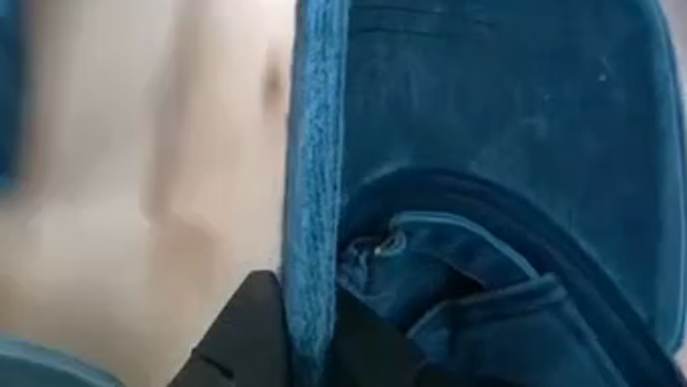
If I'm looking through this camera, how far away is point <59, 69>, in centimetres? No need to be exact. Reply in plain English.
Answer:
From where the picture was taken, point <59, 69> is about 28 cm away.
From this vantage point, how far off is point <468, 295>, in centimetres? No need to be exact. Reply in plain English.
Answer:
The depth of point <468, 295> is 19 cm.
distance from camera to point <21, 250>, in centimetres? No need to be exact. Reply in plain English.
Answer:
From the lens, point <21, 250> is about 28 cm away.
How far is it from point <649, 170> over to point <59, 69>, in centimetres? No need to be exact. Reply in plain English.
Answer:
The vector from point <649, 170> to point <59, 69> has a length of 23 cm.
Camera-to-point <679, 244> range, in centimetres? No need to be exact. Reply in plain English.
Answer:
The distance from the camera to point <679, 244> is 19 cm.
